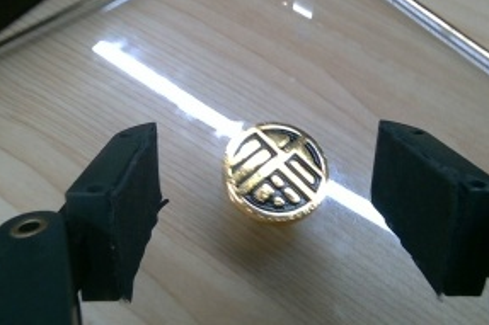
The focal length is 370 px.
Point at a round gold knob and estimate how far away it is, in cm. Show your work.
Position in the image: (275, 164)
Edge pixels: (224, 172), (326, 172)
Span in the image = 326 - 224 = 102 px
True span ≈ 3.2 cm
Distance = focal length · true span / span in the image = 370 · 3.2 / 102 = 11.6 cm
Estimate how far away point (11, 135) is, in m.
0.147
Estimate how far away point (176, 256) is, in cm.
12.8
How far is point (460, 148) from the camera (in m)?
0.154
